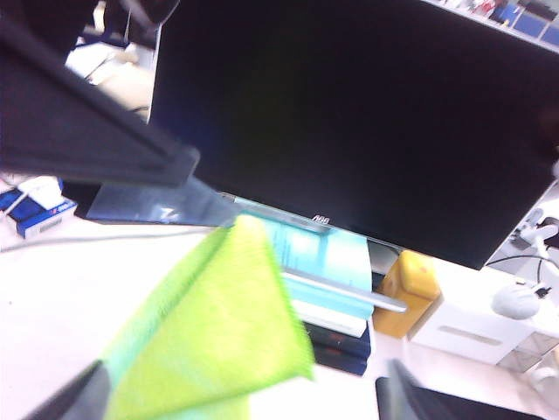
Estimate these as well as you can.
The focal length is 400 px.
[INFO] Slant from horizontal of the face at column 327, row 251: 1 degree
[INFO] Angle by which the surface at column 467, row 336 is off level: 90 degrees
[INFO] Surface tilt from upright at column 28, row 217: 89 degrees
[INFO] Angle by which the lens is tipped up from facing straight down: 55 degrees
